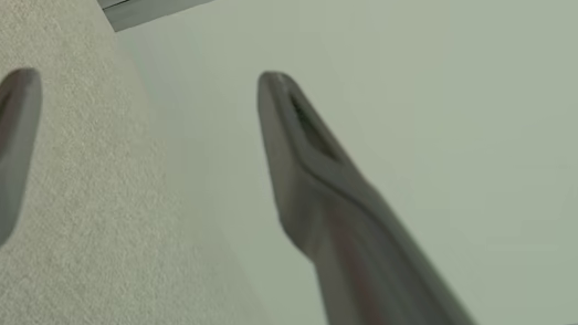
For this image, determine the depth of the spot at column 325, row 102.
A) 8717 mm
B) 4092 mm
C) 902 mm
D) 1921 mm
C
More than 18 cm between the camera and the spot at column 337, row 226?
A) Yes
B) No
B
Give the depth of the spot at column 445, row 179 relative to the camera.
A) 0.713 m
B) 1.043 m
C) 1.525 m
B
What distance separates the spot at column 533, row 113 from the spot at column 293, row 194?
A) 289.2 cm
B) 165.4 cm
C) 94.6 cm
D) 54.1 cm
C
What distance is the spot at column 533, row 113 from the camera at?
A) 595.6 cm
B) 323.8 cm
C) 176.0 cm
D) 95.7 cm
D
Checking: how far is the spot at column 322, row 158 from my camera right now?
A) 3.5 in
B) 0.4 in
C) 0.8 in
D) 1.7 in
A
